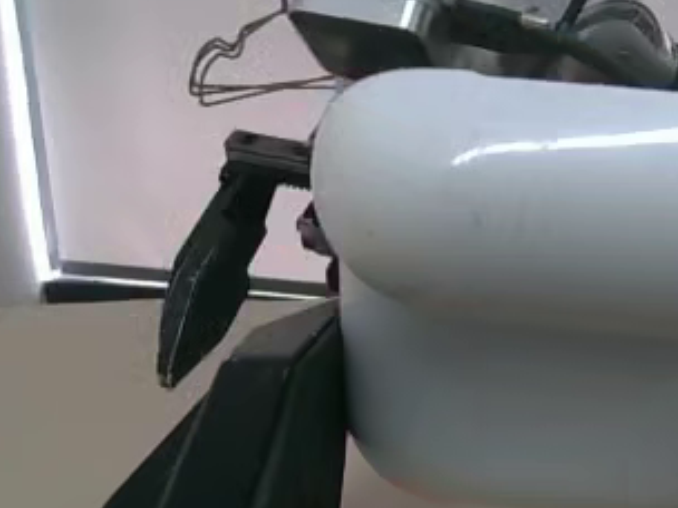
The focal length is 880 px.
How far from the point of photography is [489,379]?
0.287 ft

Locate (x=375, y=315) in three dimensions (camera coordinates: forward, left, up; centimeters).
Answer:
(8.8, -0.4, -0.6)

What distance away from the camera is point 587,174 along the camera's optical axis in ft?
0.24

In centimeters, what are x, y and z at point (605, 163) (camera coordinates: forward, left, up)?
(7.3, -2.3, 0.8)

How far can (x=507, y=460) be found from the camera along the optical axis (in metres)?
0.09

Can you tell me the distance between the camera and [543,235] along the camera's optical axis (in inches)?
2.89

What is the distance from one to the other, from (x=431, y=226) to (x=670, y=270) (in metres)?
0.02

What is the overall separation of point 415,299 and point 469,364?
11mm

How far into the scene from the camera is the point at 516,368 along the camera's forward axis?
0.283ft

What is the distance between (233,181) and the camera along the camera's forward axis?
30.8 cm

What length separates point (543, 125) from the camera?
0.08m

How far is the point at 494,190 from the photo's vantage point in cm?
7.4

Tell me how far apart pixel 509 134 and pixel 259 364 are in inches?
1.25

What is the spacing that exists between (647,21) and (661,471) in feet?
0.88

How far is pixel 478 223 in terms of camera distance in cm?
7.4

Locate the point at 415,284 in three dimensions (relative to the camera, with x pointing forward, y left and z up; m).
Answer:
(0.078, -0.007, -0.003)

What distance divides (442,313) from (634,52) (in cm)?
26.3

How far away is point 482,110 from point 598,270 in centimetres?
1.8
